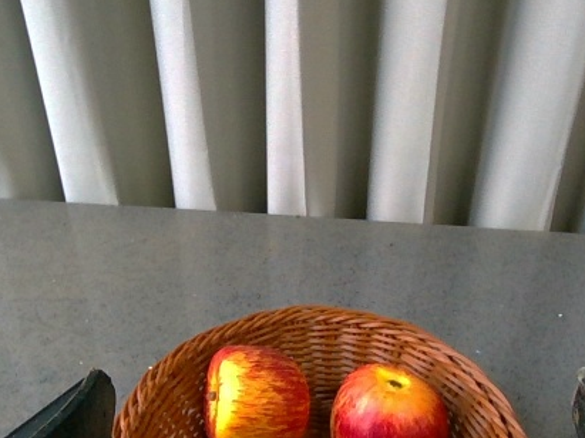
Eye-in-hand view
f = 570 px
viewer distance to point column 547, row 223 (cm)	68.8
point column 113, row 280 depth (from camera) (cm)	58.3
farther object (point column 531, row 344 | point column 486, row 249)	point column 486, row 249
depth reading for point column 291, row 130 (cm)	65.7
depth at point column 170, row 397 (cm)	35.6
camera range to point column 22, row 40 (cm)	68.7
straight-line distance point column 547, row 223 to point column 113, row 280 (cm)	50.8
point-to-point distance point column 170, row 397–point column 531, row 344 (cm)	31.8
